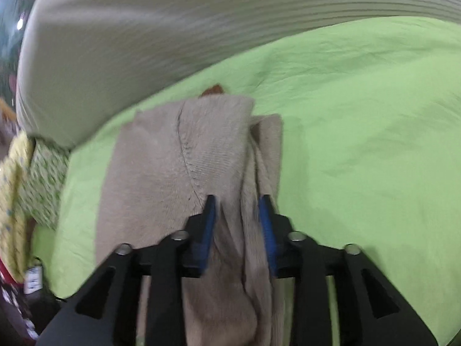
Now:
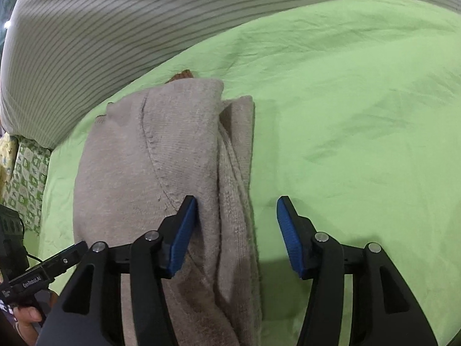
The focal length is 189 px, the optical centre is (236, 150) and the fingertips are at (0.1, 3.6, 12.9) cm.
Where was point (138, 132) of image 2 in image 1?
[172, 138]
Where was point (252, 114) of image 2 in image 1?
[281, 131]
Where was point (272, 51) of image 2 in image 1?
[299, 71]
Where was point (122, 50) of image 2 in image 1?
[152, 60]
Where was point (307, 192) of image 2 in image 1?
[326, 203]
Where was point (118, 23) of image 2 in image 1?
[148, 34]
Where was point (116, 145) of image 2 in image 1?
[146, 149]
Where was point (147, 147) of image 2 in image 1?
[181, 152]
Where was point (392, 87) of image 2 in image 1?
[404, 111]
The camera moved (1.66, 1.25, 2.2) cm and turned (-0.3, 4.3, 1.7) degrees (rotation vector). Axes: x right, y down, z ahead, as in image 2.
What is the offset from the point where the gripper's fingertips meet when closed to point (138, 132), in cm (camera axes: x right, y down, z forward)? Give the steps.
Match in image 1: (172, 138)
Lens distortion: too large to triangulate
Depth ≈ 16.4 cm
Right of the camera ≈ -9.4 cm
Down from the camera ≈ -1.7 cm
Offset = (right, down, depth) − fingertips = (-9.4, -1.7, 16.4) − (0.1, 3.6, 12.9) = (-9.5, -5.3, 3.5) cm
Would the fingertips close on that exact spot? no
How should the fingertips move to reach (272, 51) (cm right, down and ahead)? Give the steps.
Match in image 1: (299, 71)
Lens distortion: too large to triangulate
Depth ≈ 18.8 cm
Right of the camera ≈ 4.1 cm
Down from the camera ≈ -11.1 cm
Offset = (right, down, depth) − fingertips = (4.1, -11.1, 18.8) − (0.1, 3.6, 12.9) = (4.0, -14.7, 5.9) cm
Would the fingertips close on that exact spot? no
